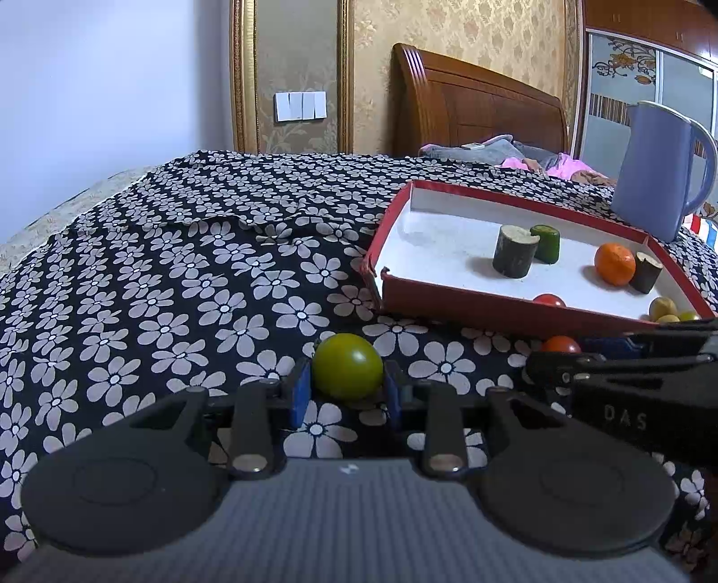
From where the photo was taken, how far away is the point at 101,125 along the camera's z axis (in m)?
0.614

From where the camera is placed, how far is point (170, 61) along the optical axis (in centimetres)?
66.7

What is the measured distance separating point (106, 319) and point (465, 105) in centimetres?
147.2

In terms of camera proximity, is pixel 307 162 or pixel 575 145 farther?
pixel 575 145

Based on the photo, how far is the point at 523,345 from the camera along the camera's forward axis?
0.190m

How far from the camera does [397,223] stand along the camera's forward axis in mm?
295

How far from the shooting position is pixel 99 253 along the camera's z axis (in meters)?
0.284

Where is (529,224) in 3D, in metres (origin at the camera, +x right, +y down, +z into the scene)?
(0.197, -0.068, 0.323)

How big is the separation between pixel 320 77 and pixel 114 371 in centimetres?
100.8

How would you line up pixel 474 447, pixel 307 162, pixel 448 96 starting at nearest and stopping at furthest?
pixel 474 447
pixel 307 162
pixel 448 96

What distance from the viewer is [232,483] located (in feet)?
0.179

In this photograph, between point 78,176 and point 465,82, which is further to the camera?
point 465,82

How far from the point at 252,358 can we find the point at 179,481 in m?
0.126

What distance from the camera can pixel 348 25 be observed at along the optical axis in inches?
32.58

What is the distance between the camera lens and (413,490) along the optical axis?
5.3cm

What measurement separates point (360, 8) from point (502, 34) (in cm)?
101.0

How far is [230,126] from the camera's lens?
819 mm

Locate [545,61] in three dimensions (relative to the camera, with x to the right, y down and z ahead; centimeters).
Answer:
(138.0, -157.2, 163.9)

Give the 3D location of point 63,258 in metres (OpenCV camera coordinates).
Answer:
(-0.322, -0.031, 0.274)

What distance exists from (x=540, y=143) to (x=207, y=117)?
1901 millimetres

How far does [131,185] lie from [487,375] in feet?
2.090

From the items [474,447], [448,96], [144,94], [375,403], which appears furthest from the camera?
[448,96]
